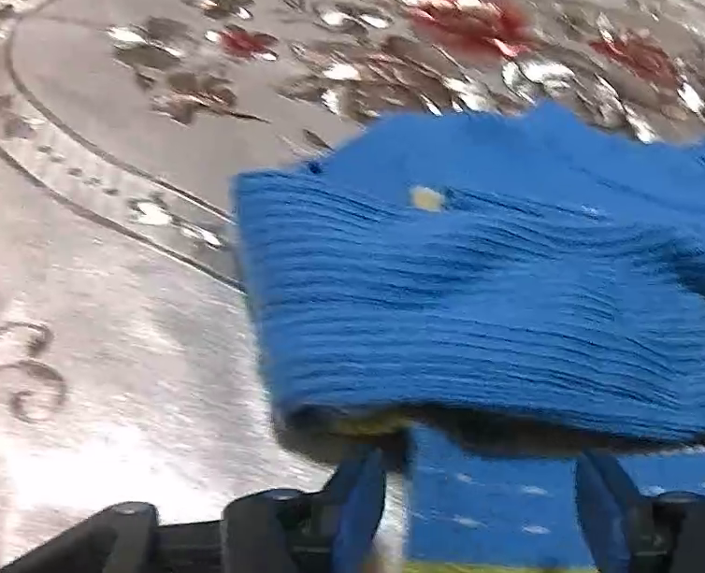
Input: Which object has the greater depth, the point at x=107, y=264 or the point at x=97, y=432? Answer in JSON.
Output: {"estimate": "point at x=107, y=264"}
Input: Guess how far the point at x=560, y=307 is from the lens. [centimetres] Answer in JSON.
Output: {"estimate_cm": 21.2}
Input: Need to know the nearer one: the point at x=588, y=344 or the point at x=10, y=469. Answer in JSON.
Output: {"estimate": "point at x=10, y=469"}
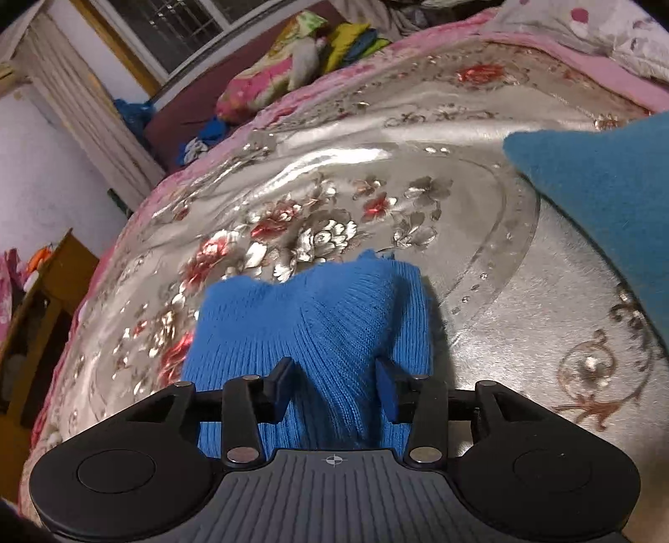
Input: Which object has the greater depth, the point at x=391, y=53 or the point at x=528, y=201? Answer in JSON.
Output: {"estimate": "point at x=391, y=53"}
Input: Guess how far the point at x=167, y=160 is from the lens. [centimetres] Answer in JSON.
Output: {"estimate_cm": 188.9}
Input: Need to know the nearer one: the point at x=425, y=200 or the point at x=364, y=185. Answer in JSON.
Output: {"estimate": "point at x=425, y=200"}
